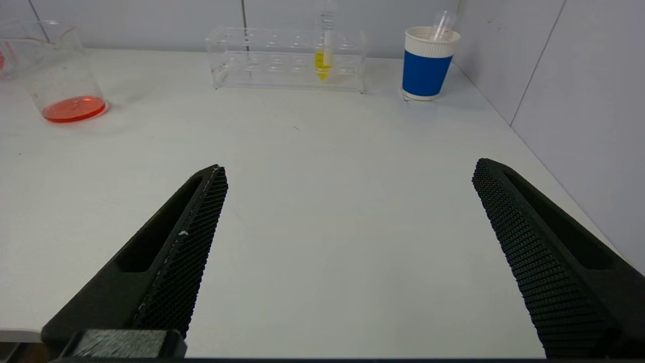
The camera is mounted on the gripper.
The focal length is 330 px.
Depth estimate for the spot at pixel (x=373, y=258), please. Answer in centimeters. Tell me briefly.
I'd estimate 26.8cm.
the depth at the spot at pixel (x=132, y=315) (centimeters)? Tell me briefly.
Roughly 6.7cm.
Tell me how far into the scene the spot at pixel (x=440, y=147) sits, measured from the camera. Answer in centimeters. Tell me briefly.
Somewhere near 40.2cm.
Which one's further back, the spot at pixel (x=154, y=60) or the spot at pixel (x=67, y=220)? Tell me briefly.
The spot at pixel (x=154, y=60) is further away.
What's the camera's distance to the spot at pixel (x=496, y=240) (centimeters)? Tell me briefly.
It's 28.6cm away.
